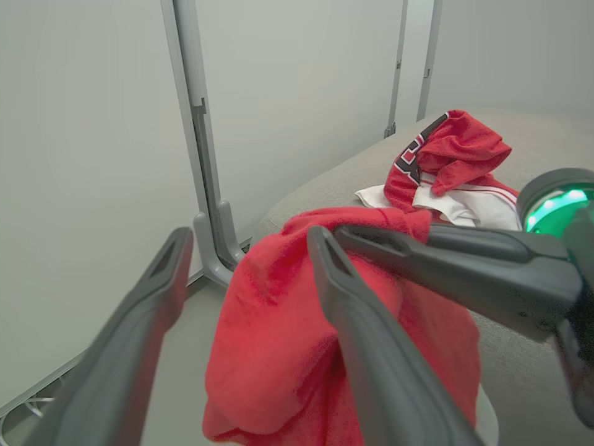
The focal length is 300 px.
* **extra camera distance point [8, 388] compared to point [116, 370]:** 42.1 cm.
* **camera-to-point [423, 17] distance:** 129.0 cm.
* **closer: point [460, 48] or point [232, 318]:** Point [232, 318].
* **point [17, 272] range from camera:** 44.2 cm.
